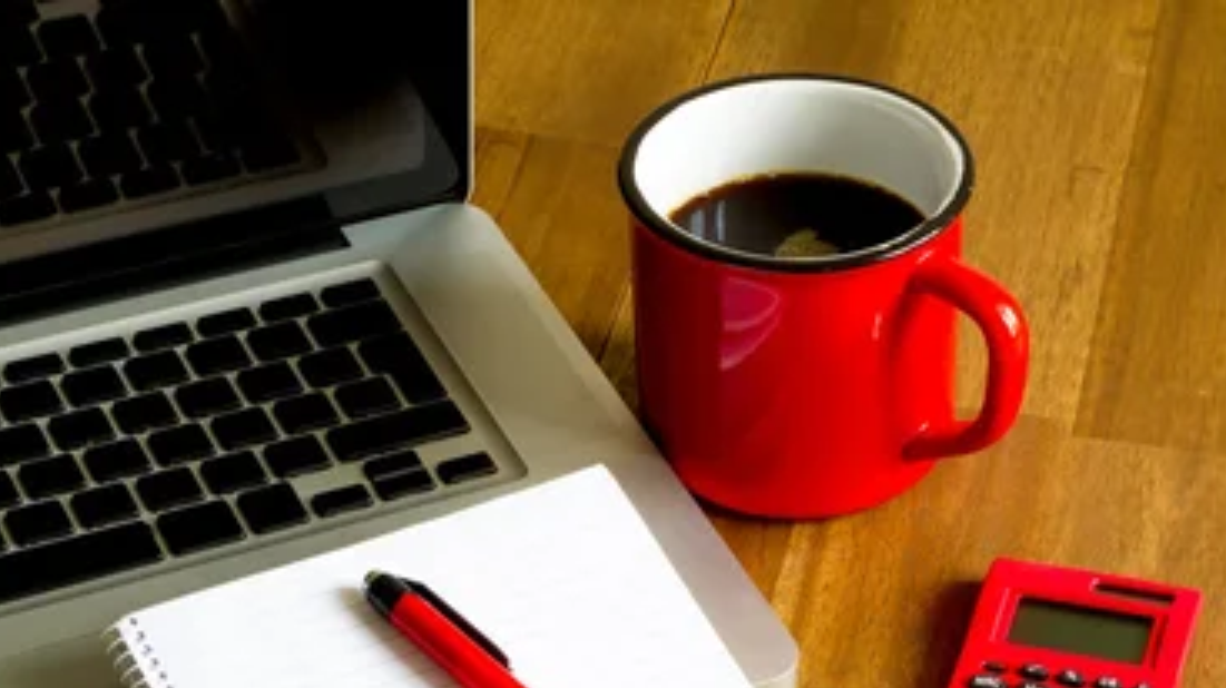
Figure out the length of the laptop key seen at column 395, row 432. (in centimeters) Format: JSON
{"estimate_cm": 4.0}
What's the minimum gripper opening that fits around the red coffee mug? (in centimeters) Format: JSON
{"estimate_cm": 10.3}
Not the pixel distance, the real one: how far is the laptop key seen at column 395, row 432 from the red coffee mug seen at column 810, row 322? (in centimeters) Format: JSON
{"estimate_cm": 12.6}
